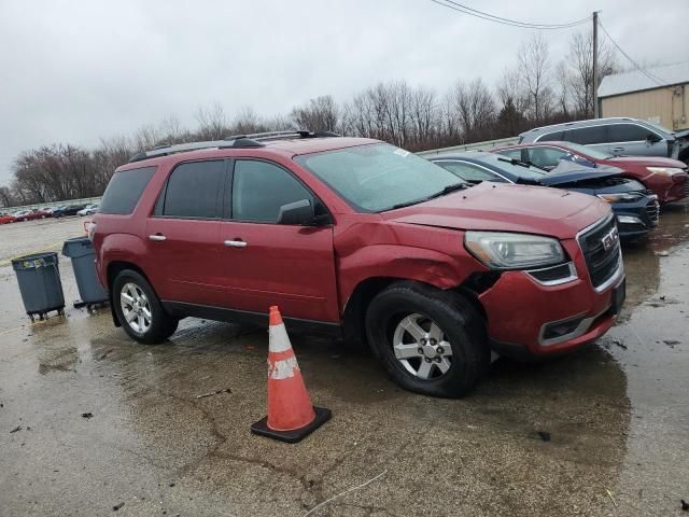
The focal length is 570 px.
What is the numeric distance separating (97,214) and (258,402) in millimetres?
3186

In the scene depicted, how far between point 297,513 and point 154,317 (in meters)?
3.35

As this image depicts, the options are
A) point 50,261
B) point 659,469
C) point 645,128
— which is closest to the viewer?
point 659,469

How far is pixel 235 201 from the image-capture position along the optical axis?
4762mm

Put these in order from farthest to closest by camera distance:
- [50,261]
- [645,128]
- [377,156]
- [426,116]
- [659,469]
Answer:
[426,116] > [645,128] > [50,261] > [377,156] > [659,469]

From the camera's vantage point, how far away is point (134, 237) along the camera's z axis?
558 cm

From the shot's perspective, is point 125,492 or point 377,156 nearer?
point 125,492

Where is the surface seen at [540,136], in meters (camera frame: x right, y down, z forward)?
(4.56, -2.83, 13.28)

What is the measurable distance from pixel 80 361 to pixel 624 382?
499 cm

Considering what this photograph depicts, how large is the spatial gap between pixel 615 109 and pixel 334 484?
50850 millimetres

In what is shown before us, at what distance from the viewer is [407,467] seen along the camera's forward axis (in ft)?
10.2

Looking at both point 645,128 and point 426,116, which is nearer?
point 645,128

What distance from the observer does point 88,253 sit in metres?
8.19

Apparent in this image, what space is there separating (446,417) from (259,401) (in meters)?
1.43

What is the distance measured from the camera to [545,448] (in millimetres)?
3156

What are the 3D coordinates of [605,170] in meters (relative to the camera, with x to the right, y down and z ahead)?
(3.70, -1.24, 8.12)

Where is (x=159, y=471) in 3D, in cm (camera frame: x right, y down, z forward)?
(-110, 127, 343)

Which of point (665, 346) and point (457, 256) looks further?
point (665, 346)

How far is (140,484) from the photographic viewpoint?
3303mm

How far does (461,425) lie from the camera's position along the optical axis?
3490 mm

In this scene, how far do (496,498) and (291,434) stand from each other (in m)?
1.35

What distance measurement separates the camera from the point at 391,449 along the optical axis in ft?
10.9

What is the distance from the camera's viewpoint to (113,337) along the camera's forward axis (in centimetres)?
657
